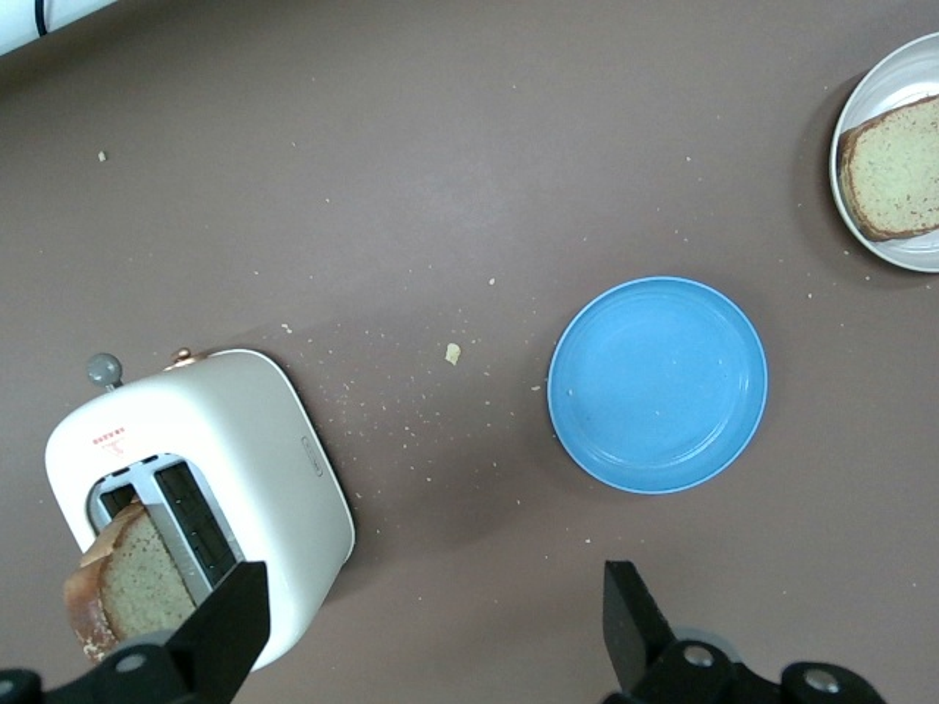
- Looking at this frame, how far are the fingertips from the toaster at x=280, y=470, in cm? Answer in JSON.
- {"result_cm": 30.2}
